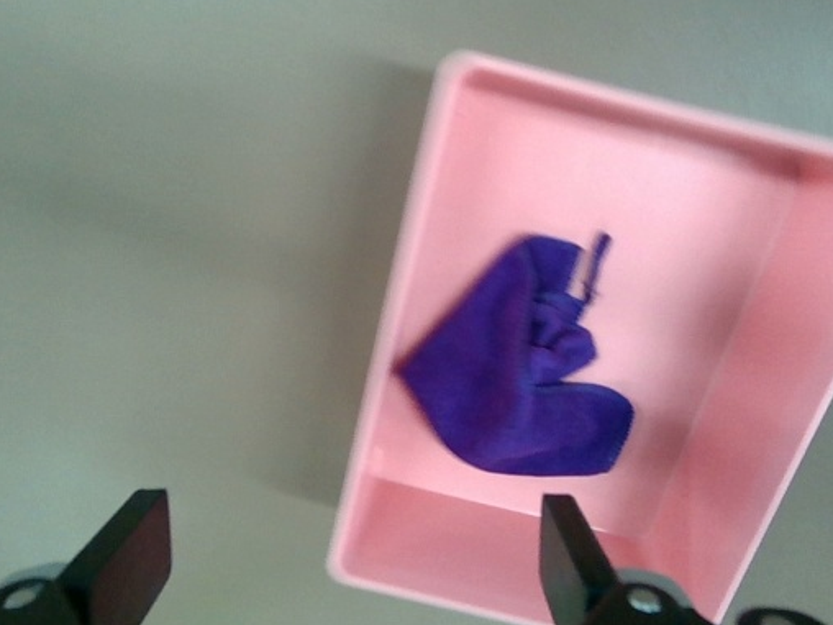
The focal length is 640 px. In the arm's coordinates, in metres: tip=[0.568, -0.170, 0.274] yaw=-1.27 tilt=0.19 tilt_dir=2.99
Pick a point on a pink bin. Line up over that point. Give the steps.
Pink bin: pixel (763, 237)
Where the gripper would land: (409, 287)
Error right in the picture ≈ 0.227 m
Error up in the picture ≈ 0.008 m
Picture right, in the arm's axes = (cos(yaw), sin(yaw)) = (cos(-1.27), sin(-1.27)) = (0.296, -0.955)
Picture up, in the arm's axes = (-sin(yaw), cos(yaw)) = (0.955, 0.296)
Move = error right × picture right + error up × picture up = 0.227 × (0.296, -0.955) + 0.008 × (0.955, 0.296) = (0.075, -0.214) m
New position = tip + move = (0.568, -0.170) + (0.075, -0.214) = (0.643, -0.384) m
Distance to move = √(0.075² + (-0.214)²) = 0.227 m
Lined up to begin with (within 0.02 m)? 0.227 ≥ 0.02, so no
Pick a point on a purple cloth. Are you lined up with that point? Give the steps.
Purple cloth: pixel (486, 373)
Where the gripper would land: (409, 287)
Error right in the picture ≈ 0.047 m
Error up in the picture ≈ -0.079 m
Picture right, in the arm's axes = (cos(yaw), sin(yaw)) = (cos(-1.27), sin(-1.27)) = (0.296, -0.955)
Picture up, in the arm's axes = (-sin(yaw), cos(yaw)) = (0.955, 0.296)
Move = error right × picture right + error up × picture up = 0.047 × (0.296, -0.955) + (-0.079) × (0.955, 0.296) = (-0.062, -0.068) m
New position = tip + move = (0.568, -0.170) + (-0.062, -0.068) = (0.506, -0.238) m
Distance to move = √((-0.062)² + (-0.068)²) = 0.092 m
Lined up (within 0.02 m)? 0.092 ≥ 0.02, so no
